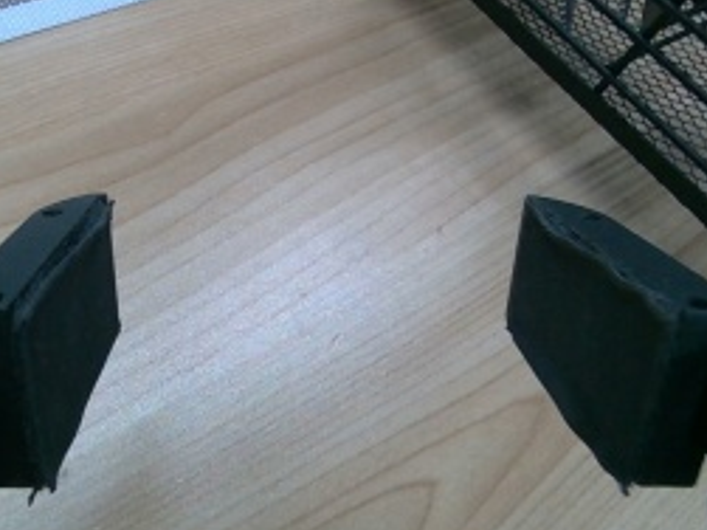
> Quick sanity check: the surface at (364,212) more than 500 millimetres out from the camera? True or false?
false
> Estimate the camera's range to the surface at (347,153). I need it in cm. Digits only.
19.2
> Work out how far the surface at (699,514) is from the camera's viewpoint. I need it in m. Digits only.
0.165
